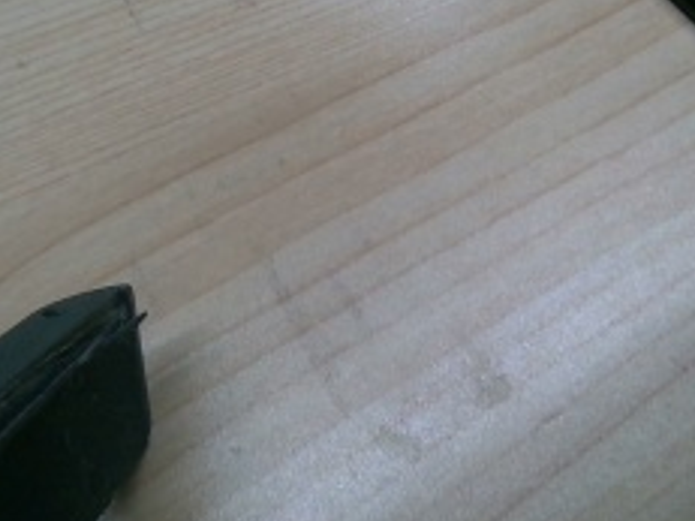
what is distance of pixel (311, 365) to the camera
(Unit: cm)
10.3
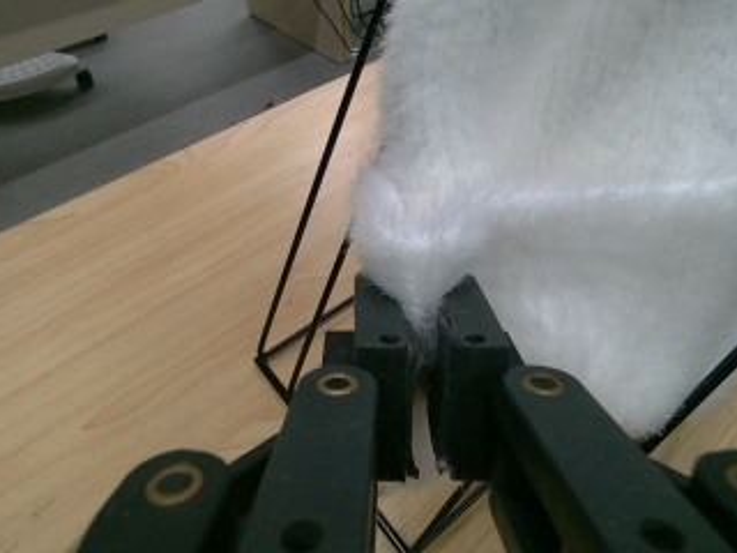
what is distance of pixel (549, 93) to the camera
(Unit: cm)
10.4
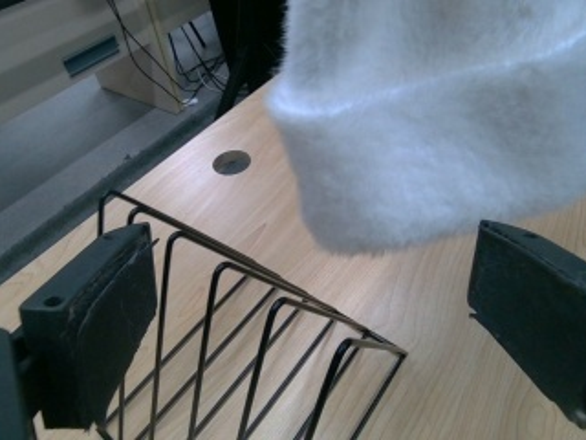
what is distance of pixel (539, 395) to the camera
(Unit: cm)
29.7
